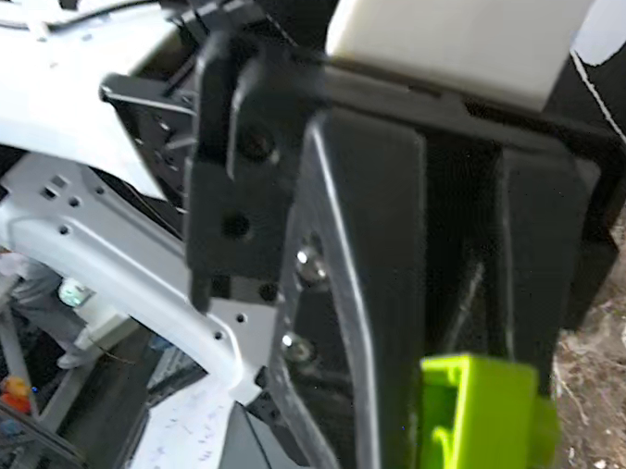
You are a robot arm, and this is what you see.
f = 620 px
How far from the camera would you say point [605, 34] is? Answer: 59.7 centimeters
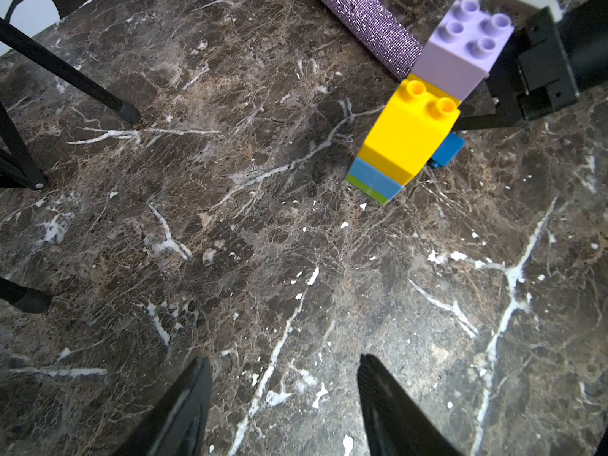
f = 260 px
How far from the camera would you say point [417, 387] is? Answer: 23.0 centimeters
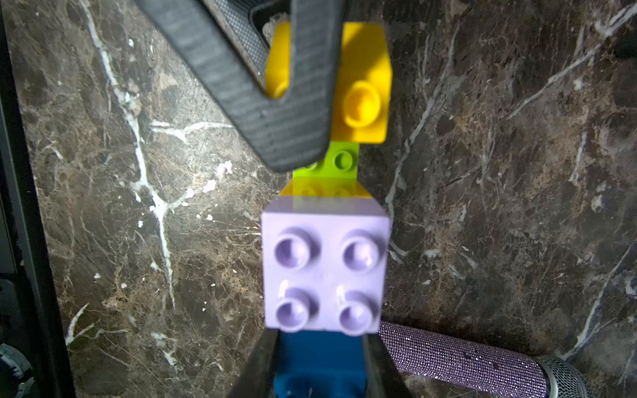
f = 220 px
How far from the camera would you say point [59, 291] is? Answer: 22.9 centimeters
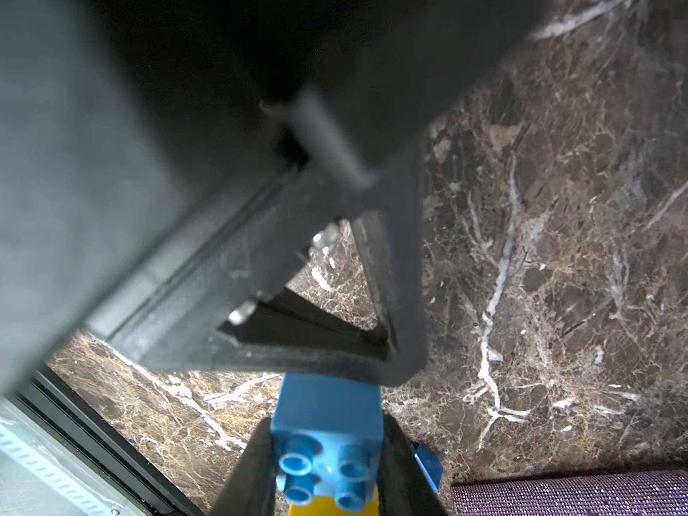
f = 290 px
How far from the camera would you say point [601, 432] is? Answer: 24.8 centimeters
